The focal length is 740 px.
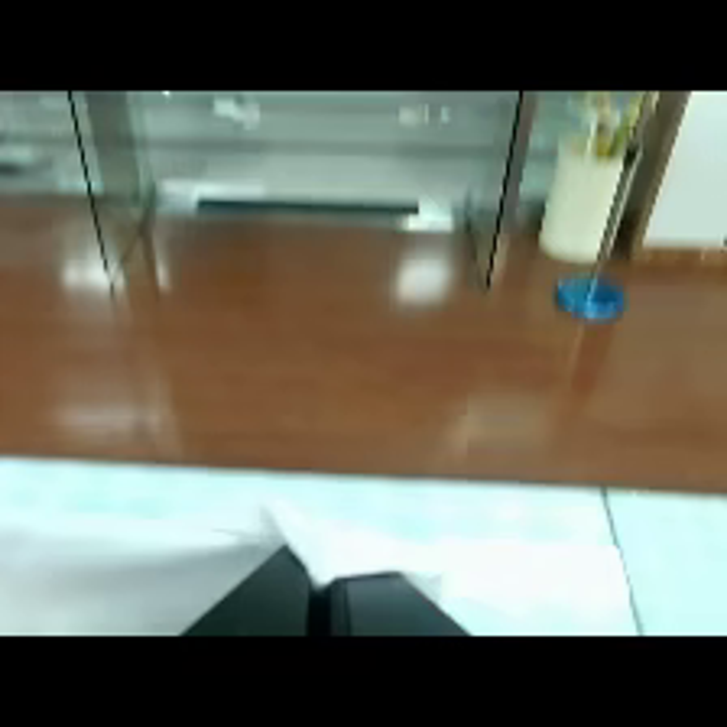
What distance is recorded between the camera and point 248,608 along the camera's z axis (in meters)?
0.142

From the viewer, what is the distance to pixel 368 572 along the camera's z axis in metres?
0.161

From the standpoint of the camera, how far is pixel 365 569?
0.538 ft

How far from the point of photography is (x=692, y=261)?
1.269 meters

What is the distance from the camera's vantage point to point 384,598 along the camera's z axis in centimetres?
14.7

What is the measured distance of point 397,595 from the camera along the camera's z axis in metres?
0.149
